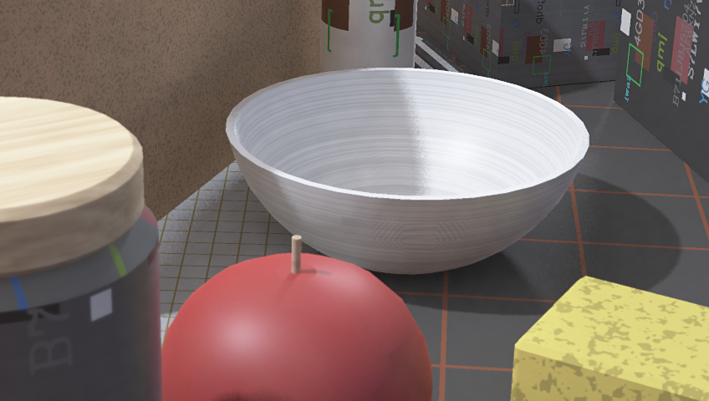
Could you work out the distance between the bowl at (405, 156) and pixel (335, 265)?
I'd say 22.1 cm.
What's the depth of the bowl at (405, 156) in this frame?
Close to 65.0 cm.
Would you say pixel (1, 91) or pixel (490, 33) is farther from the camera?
Pixel (490, 33) is further.
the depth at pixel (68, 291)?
Estimated at 31.9 cm.
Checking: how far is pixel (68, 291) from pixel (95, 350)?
It's about 1.6 cm.
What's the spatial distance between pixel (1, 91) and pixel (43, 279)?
~19.6 cm
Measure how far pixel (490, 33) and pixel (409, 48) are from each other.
I'd say 8.5 cm.
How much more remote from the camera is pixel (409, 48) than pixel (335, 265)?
Around 26.9 cm deeper.
